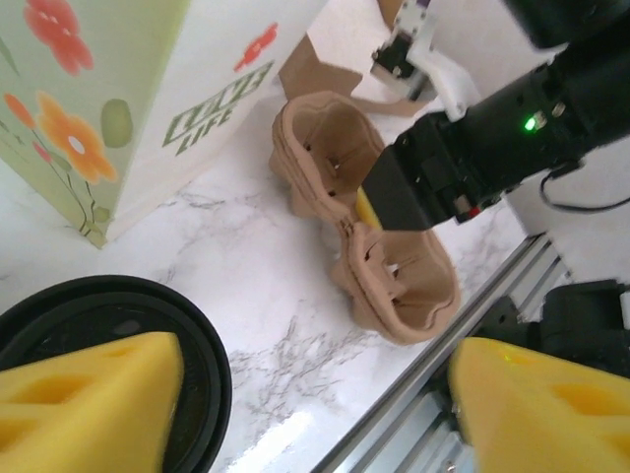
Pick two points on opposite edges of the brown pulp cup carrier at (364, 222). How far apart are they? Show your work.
Real size ≈ 21.0 cm
Endpoints: (294, 99), (430, 338)
Size in pixels = √((430 − 294)² + (338 − 99)²) = 275 px
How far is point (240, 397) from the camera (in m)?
0.265
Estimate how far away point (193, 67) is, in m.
0.129
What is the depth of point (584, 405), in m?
0.070
